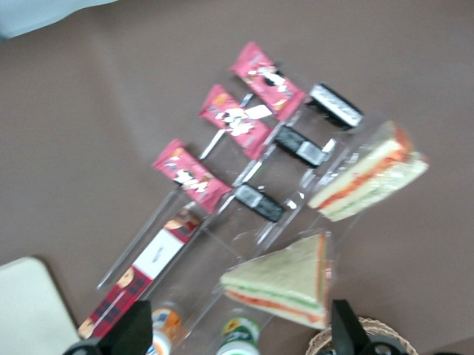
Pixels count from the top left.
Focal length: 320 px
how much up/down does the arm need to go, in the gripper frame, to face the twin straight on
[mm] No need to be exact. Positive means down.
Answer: -54
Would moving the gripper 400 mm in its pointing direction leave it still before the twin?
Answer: No
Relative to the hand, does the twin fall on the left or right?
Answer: right
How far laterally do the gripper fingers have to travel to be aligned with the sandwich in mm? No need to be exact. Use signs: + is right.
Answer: 32
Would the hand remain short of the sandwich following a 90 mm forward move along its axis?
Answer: Yes
